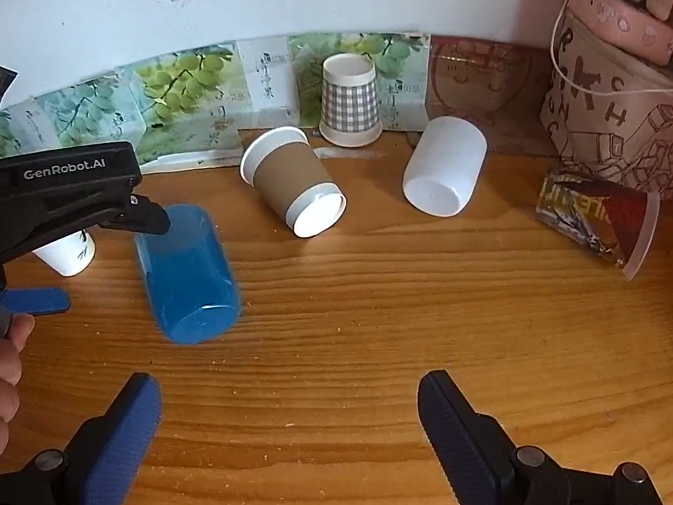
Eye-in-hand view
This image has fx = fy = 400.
1. Could you tell me whether the brown-sleeved cup near column 279, row 166 would fit into a gap 2.7 centimeters wide?
(1) No
(2) Yes
(1) No
2. Along its longest axis, how long is the brown-sleeved cup near column 279, row 166?
(1) 4.8 centimeters
(2) 10.1 centimeters
(2) 10.1 centimeters
3. I'd like the distance from the camera to the white cup near column 443, row 169.
(1) 31.1 centimeters
(2) 15.0 centimeters
(3) 64.2 centimeters
(4) 7.3 centimeters
(1) 31.1 centimeters
4. For this photo, is the brown-sleeved cup near column 279, row 166 or the blue cup near column 187, row 276 closer to the camera?
(1) the brown-sleeved cup
(2) the blue cup
(2) the blue cup
5. What's the 3D distance the white cup near column 443, row 169 to the brown-sleeved cup near column 279, row 166?
(1) 69.8 centimeters
(2) 23.9 centimeters
(3) 14.0 centimeters
(4) 40.8 centimeters
(3) 14.0 centimeters
